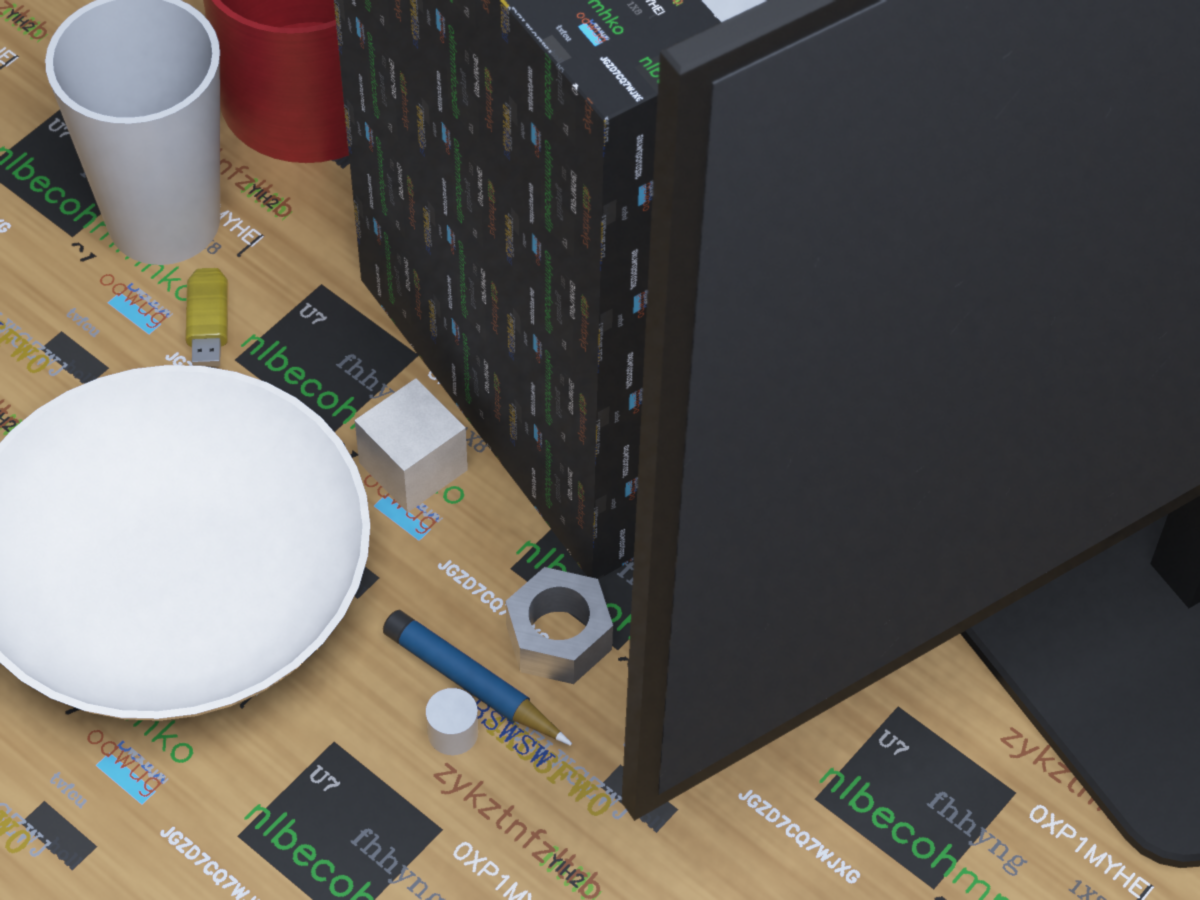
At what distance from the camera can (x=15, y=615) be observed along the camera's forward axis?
1.087 meters

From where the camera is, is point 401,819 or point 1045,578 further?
point 401,819

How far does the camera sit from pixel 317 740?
1.079 meters

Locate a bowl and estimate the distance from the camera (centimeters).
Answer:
(173,541), 112.3 centimeters

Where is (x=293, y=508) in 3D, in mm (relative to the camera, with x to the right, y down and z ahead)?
(-127, 24, 1124)

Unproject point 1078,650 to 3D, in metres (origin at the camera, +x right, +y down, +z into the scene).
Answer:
(0.193, 0.081, 1.095)

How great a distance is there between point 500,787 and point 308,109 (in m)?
0.328

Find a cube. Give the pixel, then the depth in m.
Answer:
(411,445), 1.117 m

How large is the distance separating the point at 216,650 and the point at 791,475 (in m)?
0.389

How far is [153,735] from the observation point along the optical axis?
42.47 inches

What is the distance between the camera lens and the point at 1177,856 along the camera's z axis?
3.436 ft

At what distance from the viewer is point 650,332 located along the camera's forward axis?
68.2 cm

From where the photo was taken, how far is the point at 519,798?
1.066 m

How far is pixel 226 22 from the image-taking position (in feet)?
3.856

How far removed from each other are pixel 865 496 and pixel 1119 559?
333mm

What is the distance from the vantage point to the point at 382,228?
44.76 inches

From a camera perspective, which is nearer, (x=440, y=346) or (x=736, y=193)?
(x=736, y=193)

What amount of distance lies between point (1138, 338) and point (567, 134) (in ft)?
0.660

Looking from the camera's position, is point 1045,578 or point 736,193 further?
point 1045,578
